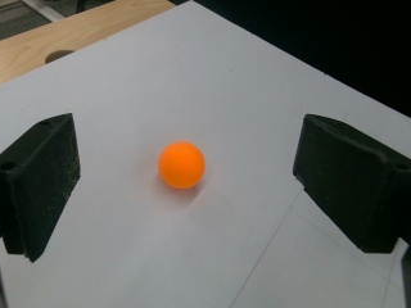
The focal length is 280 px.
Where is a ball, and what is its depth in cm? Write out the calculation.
Pixel: (180, 166)
Endpoints: (171, 188), (192, 142)
Size in the image = √((192 − 171)² + (188 − 142)²) = 51 px
Real size ≈ 4.1 cm
Distance = focal length × real size ÷ size in the image = 280 × 4.1 ÷ 51 = 22.5 cm
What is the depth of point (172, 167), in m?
0.223
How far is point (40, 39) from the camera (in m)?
0.385
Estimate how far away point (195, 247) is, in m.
0.219
